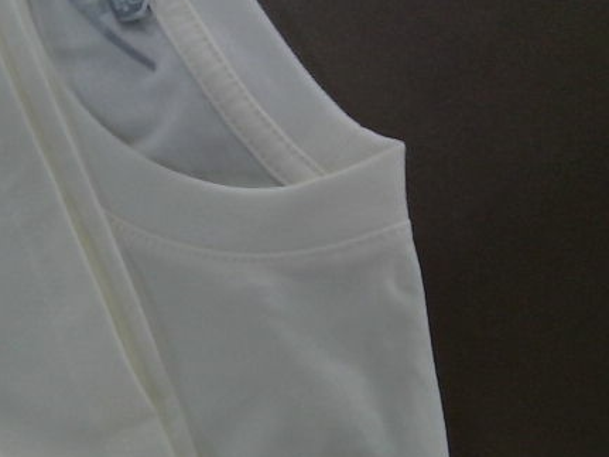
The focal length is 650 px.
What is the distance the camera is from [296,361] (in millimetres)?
193

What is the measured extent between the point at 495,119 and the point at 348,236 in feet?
0.184

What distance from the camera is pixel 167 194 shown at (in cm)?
19.7

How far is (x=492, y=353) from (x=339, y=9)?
114mm

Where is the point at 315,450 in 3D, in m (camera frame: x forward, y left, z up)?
(0.191, -0.003, -0.066)

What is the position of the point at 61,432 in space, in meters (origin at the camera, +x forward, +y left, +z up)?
(0.199, 0.077, -0.065)

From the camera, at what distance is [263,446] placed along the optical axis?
0.630ft

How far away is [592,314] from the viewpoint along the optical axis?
195mm

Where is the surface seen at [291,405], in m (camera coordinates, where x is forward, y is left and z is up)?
(0.192, 0.004, -0.053)

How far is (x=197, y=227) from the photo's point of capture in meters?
0.198

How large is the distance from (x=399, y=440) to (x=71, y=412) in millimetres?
102

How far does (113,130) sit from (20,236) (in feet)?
0.144

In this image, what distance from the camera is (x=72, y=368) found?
199mm

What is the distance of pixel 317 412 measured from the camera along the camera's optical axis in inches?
7.54

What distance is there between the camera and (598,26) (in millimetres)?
203

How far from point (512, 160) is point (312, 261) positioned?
0.216 feet

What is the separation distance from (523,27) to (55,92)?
144mm

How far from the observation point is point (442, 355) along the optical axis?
19.5 centimetres
